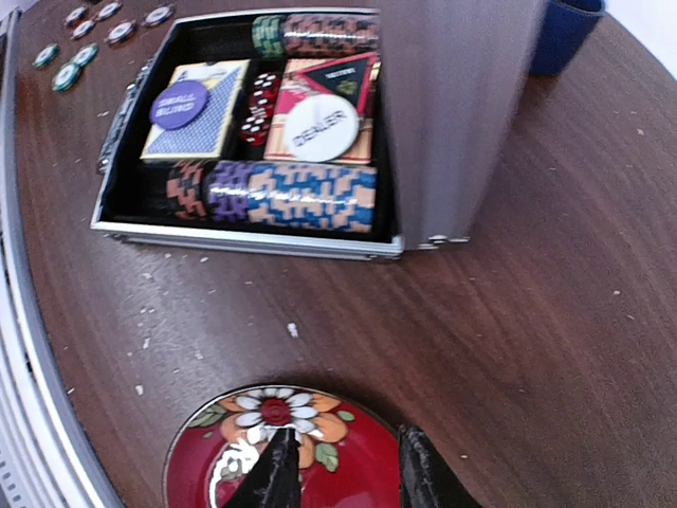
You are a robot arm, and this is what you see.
The axial distance from the jaws to the white dealer button is 162 mm.
The camera's distance to the dark blue mug comes out to 199 mm.
The along-axis distance from the fingertips to the blue-and-cream card box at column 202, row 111 works out to 187 mm.
The left-right offset of the blue-and-cream card box with respect to the end effector is 103 mm to the left.
Measured left/right from the fingertips, the white dealer button sits 17 mm to the left.
Relative to the jaws, the side-to-side position of the dark blue mug is 167 mm to the right.
